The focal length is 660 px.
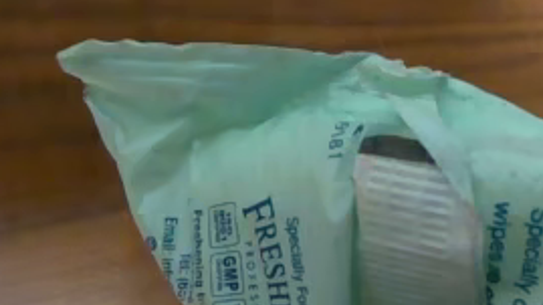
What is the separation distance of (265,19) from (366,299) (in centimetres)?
9.2

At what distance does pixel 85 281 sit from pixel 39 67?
1.66 inches

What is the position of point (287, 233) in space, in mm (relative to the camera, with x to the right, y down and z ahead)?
(2, 9, 73)

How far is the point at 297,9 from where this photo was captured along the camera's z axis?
152 mm

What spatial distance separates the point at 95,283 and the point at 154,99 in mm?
55

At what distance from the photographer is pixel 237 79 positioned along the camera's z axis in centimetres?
9.3

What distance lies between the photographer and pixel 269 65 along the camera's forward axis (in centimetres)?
9.2

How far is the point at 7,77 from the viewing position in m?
0.127

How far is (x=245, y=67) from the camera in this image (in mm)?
93

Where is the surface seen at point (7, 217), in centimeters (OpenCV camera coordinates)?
(-4.8, 1.2, 12.9)

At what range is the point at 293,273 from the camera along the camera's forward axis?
0.234 ft

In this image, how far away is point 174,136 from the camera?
9.4 centimetres

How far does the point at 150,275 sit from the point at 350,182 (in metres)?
0.081

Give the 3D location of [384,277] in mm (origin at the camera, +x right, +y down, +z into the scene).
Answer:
(12, 13, 68)

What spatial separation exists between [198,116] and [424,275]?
0.138ft

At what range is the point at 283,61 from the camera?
0.092 meters

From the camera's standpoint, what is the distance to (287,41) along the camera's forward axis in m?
0.151
